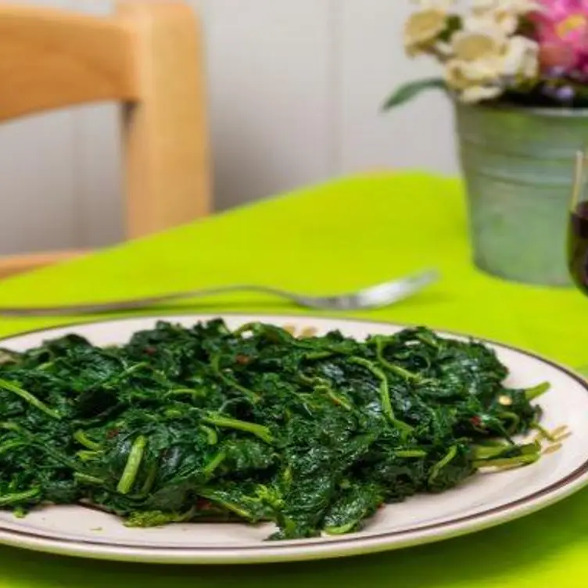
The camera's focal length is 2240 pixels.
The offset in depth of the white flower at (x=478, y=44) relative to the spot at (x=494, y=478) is 0.32 m.
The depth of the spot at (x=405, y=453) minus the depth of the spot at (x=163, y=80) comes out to -0.66 m.
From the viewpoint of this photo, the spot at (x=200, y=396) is 1.21 m away.
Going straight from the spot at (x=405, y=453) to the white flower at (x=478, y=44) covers 0.44 m.
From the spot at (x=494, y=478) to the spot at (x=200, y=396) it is 0.16 m.
